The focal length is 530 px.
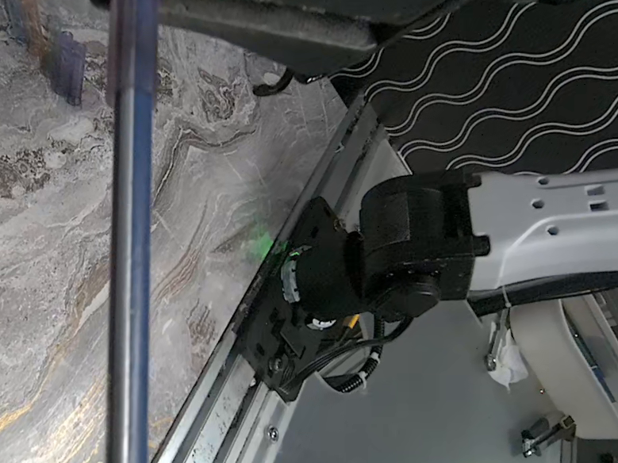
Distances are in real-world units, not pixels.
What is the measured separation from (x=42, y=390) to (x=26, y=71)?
20.0 cm

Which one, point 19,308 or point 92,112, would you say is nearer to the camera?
point 19,308

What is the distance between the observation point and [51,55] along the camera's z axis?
0.351 metres

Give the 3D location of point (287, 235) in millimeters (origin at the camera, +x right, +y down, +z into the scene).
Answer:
(-23, 4, 509)

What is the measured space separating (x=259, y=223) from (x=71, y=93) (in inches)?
7.69

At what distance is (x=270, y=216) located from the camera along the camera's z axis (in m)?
0.497

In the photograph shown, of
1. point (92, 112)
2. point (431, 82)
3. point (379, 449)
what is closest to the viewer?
point (92, 112)

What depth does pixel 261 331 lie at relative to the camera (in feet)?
1.410

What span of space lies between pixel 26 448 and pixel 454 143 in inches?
23.26

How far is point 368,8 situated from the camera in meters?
0.144

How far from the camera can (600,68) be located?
640 mm

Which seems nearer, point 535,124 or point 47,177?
point 47,177

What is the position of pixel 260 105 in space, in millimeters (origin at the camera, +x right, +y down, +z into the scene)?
(-51, -112, 535)

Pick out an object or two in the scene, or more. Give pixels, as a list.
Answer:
- clear cover (133, 37)

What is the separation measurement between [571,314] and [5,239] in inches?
31.74

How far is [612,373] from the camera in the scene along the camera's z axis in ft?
2.944

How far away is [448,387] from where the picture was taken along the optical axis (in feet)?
2.147

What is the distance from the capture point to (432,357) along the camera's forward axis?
2.118ft
